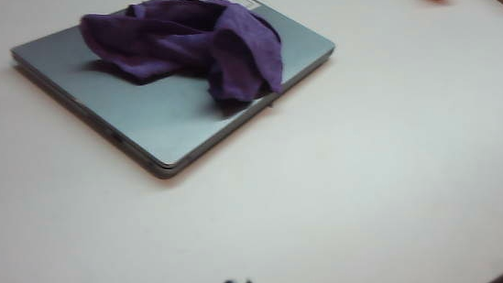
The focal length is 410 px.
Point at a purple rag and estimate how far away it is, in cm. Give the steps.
Pixel: (160, 38)
Edges: (85, 40), (281, 54)
Apparent span = √((281 - 85)² + (54 - 40)²) = 196 px
True span ≈ 21.0 cm
Depth = focal length · true span / apparent span = 410 · 21.0 / 196 = 43.9 cm
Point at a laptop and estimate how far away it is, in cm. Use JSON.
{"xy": [165, 121], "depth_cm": 40.6}
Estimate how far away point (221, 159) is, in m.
0.41
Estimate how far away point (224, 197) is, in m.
0.38
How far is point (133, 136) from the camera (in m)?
0.38
